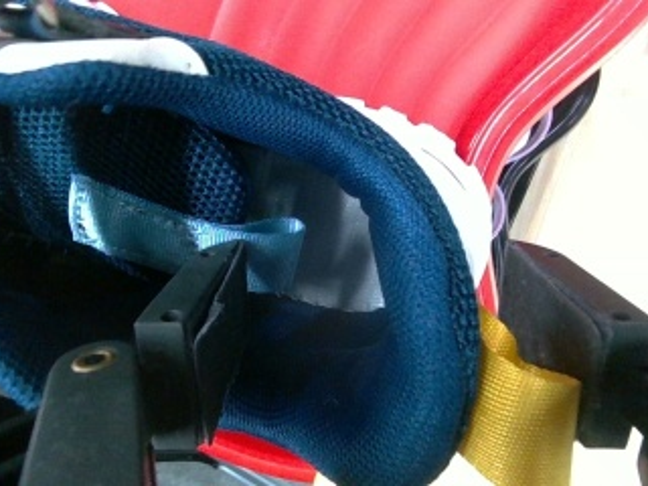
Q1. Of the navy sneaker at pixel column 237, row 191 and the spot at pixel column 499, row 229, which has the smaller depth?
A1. navy sneaker at pixel column 237, row 191

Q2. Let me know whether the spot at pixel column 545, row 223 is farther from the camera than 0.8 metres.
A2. No

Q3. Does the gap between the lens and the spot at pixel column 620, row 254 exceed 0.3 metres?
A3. Yes

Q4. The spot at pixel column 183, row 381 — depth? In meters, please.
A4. 0.07

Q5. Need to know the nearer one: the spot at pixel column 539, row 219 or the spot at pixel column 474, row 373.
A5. spot at pixel column 474, row 373

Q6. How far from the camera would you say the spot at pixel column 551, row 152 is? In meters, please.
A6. 0.42

